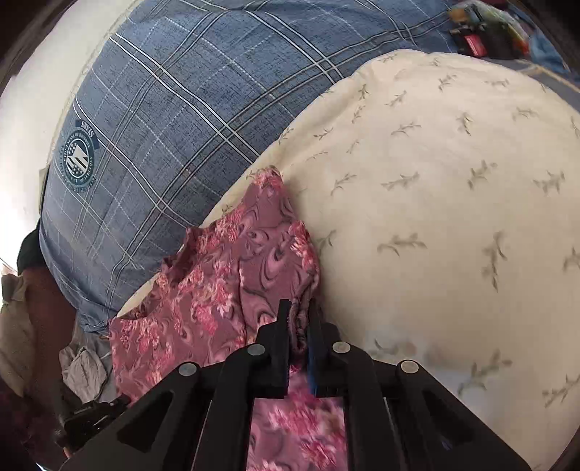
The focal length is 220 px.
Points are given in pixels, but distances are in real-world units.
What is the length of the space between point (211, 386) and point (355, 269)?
0.310 feet

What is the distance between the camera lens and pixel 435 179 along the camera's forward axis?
0.363 ft

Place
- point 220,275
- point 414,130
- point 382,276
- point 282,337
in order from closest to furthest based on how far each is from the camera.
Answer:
point 282,337, point 382,276, point 414,130, point 220,275

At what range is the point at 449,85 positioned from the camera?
0.387 ft

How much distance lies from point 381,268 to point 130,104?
385 mm

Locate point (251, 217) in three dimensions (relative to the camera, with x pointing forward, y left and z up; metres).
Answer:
(0.199, 0.038, 0.026)

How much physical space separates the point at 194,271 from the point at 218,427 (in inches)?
9.69

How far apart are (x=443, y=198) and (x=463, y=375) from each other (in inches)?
3.67

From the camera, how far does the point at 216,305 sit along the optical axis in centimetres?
19.8

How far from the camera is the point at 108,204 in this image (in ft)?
0.99

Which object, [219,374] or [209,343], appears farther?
[209,343]

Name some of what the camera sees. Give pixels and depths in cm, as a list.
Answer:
- blue plaid pillow [174,120]: 23.8 cm
- cream leaf-print cover [453,199]: 9.9 cm

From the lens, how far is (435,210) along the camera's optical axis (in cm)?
10.4

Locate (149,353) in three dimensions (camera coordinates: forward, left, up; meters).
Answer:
(0.241, 0.202, -0.153)

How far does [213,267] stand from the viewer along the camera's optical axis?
0.23 metres

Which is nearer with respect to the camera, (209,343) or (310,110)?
(209,343)

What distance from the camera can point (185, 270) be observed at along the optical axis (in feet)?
0.95

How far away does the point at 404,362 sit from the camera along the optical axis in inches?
2.65
